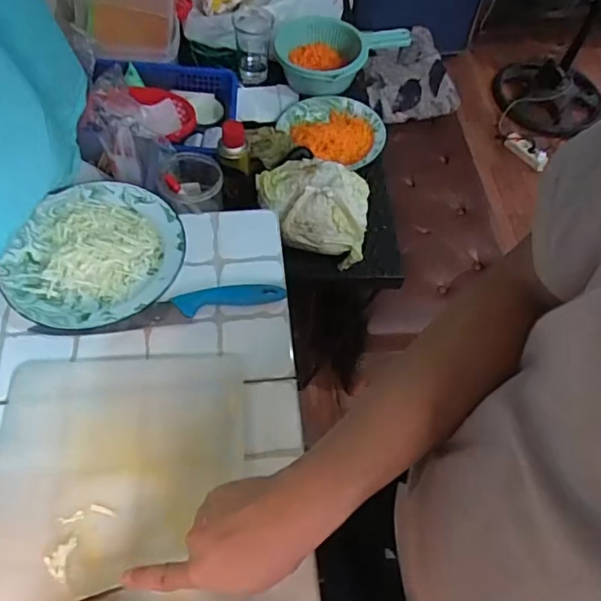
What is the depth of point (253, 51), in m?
1.028
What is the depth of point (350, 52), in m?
1.014
